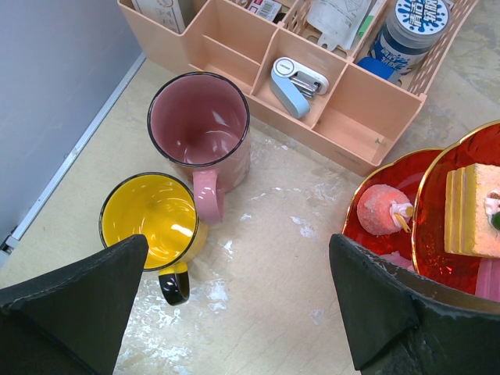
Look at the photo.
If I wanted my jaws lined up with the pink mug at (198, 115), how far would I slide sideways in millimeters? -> Close to 48 millimeters left.
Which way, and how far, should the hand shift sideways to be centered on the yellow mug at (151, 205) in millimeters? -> Just about 104 millimeters left.
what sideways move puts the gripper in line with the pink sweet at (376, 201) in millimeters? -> Best guess: 133 millimeters right.
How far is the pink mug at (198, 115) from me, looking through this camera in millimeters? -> Close to 319 millimeters.
